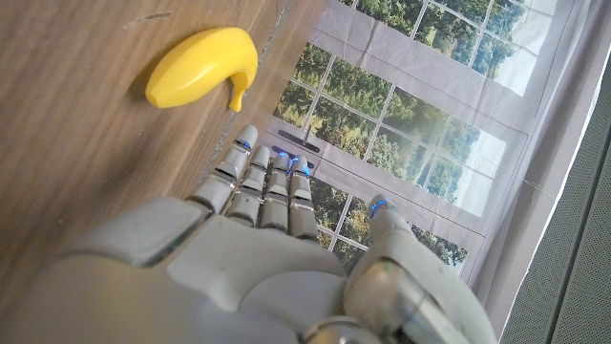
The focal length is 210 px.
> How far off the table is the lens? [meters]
0.121 metres
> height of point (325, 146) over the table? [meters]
0.172 metres
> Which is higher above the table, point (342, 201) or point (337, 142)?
point (342, 201)
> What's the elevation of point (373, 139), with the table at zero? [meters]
0.292 metres
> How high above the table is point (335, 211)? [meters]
0.274 metres
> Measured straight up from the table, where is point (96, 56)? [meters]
0.000 metres
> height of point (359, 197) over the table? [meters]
0.321 metres
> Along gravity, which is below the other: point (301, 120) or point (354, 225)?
point (301, 120)
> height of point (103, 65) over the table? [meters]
0.000 metres
